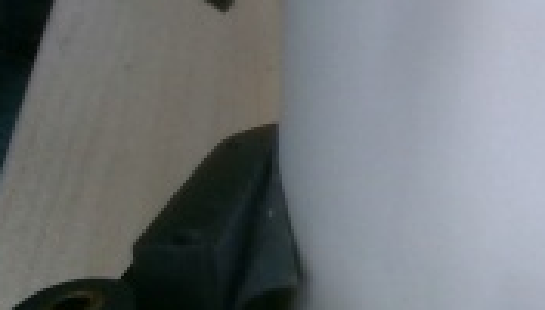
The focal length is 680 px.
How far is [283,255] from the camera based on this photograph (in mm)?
73

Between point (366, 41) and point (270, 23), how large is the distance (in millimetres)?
105

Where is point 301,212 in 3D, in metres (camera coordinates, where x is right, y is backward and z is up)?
(0.003, -0.075, -0.006)

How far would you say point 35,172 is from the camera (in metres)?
0.17

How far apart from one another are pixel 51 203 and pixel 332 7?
0.371 feet

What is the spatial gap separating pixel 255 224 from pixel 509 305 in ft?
0.10

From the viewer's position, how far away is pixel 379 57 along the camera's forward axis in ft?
0.22

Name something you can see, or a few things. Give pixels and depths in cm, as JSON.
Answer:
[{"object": "cup", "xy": [497, 106], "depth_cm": 6.3}]

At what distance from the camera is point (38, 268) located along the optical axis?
0.17 m

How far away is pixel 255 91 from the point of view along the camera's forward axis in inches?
6.62

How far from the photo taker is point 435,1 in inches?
2.56

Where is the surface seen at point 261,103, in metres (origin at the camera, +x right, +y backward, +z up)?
(-0.002, -0.168, 0.012)

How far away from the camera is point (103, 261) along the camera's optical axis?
16.4 cm

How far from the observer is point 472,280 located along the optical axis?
6.2cm
